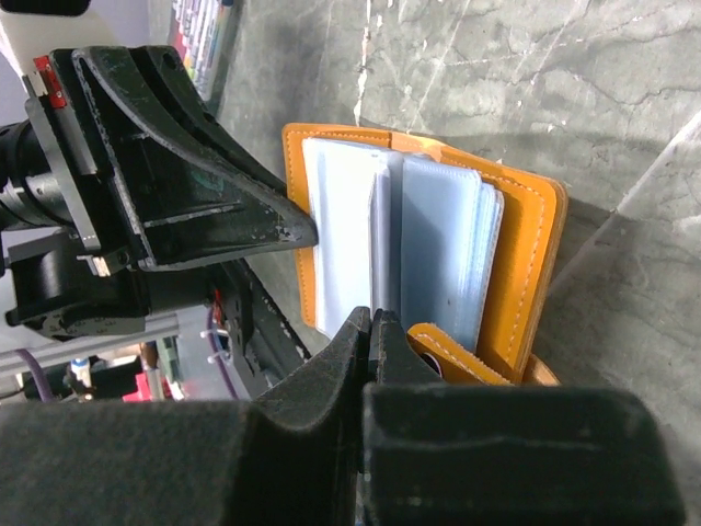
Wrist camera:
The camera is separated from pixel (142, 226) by 22.7 cm.
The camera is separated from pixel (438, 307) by 14.4 cm.
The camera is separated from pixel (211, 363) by 54.3 cm.
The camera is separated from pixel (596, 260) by 11.5 cm.
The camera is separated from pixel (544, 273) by 10.7 cm.
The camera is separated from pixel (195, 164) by 21.8 cm.
